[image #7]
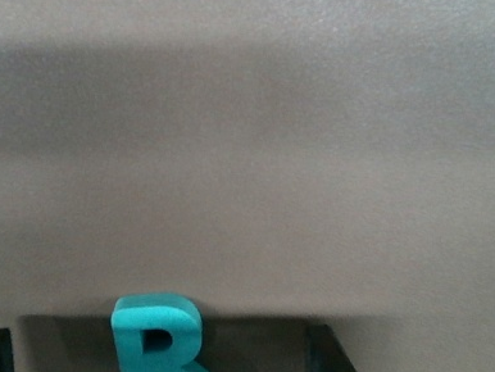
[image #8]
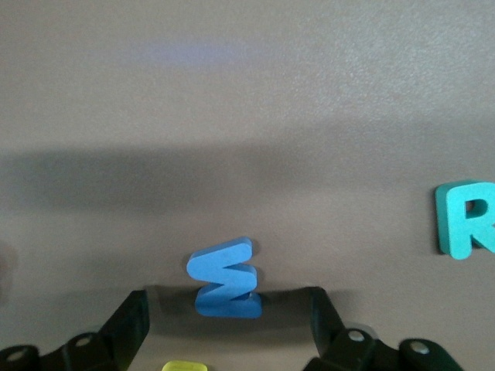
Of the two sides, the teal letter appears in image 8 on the right.
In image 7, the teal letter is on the left.
